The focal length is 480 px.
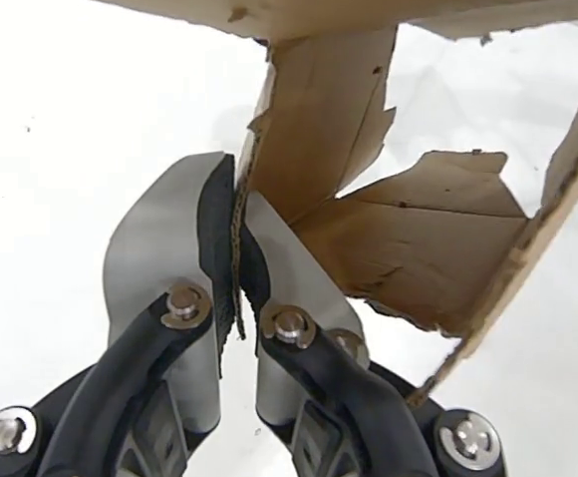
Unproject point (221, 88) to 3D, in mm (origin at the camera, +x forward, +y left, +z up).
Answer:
(357, 51, 115)

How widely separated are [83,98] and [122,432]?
1.039 ft

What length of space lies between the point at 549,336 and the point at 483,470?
30.0cm

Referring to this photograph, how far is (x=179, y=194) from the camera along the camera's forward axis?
0.376 feet

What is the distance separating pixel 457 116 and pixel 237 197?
31.6cm

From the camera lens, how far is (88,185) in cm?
30.9

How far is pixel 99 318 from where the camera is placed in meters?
0.282

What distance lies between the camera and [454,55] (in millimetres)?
414

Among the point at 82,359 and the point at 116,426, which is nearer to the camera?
the point at 116,426

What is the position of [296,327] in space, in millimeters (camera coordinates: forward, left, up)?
(89, -1, -16)

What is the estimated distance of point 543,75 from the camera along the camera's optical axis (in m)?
0.424

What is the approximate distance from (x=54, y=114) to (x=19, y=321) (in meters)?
0.148

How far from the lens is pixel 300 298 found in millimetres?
100

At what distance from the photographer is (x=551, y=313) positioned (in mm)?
345

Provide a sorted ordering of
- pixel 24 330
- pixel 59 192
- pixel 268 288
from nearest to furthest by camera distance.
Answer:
pixel 268 288, pixel 24 330, pixel 59 192

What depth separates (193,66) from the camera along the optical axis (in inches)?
14.16

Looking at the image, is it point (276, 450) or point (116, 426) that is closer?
point (116, 426)
